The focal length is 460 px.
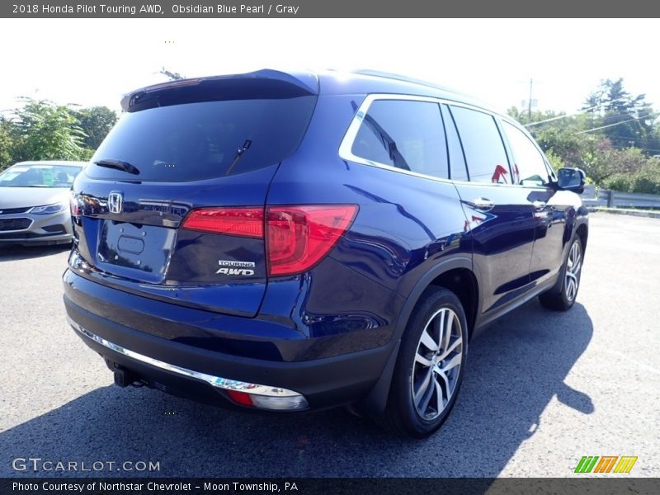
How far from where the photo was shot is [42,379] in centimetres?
301

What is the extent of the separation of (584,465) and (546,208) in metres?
2.08

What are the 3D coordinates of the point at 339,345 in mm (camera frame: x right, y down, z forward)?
(38, 388, 1836)

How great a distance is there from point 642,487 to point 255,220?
2152 mm

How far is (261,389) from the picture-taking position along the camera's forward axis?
1.76 meters

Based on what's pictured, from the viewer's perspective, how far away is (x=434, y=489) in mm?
2078

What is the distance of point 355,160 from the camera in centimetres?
197

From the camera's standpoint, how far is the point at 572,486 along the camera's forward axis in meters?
2.14

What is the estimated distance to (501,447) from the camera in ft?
7.82

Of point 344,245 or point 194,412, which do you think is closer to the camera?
point 344,245

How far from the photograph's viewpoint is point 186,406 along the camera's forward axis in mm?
2707

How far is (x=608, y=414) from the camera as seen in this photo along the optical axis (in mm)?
2744

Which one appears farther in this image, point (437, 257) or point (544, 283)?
point (544, 283)

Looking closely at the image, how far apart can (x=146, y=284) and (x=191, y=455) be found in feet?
3.04

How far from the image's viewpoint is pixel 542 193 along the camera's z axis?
3.78 m

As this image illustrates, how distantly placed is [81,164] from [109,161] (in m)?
7.33

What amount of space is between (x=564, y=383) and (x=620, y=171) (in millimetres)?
42059

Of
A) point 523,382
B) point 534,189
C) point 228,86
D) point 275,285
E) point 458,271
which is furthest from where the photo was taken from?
point 534,189

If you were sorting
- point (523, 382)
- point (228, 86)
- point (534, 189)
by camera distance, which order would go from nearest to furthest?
point (228, 86), point (523, 382), point (534, 189)

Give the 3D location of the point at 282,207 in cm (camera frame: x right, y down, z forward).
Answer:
(-18, -15, 171)

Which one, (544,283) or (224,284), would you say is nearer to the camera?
(224,284)

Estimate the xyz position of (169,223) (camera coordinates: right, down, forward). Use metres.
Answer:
(-0.65, -0.10, 1.88)

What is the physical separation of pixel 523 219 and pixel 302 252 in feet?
7.04
